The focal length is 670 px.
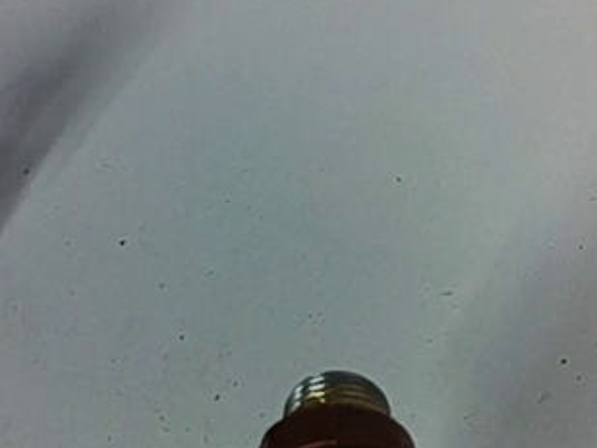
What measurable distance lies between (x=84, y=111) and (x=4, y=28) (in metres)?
0.15

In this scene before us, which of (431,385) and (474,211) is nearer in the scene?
(431,385)

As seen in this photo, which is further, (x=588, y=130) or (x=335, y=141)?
(x=335, y=141)

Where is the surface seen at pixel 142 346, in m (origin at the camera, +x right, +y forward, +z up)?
(-0.081, 0.334, -0.062)

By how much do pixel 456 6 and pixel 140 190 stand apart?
219 mm

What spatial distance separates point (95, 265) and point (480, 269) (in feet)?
0.68

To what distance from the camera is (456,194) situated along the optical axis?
0.33m

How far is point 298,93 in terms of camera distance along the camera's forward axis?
384 mm

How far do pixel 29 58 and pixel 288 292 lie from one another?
29.3cm

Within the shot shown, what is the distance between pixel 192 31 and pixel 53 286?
190 mm

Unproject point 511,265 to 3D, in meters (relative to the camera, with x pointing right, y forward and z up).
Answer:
(0.100, 0.304, -0.019)

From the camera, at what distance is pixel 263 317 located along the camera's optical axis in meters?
0.32

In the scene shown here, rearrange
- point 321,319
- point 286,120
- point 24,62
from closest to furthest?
point 321,319
point 286,120
point 24,62

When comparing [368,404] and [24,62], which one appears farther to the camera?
[24,62]

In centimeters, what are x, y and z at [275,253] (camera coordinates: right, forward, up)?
(-1.2, 33.9, -1.5)

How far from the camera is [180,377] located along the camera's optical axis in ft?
1.05

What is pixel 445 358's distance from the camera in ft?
0.96

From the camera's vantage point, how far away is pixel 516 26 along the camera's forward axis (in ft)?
1.21

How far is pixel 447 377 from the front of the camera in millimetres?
288

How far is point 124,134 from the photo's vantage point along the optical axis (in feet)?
1.33

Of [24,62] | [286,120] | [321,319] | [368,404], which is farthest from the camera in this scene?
[24,62]

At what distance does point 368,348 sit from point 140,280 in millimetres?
131

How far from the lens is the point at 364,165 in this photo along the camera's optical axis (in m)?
0.35
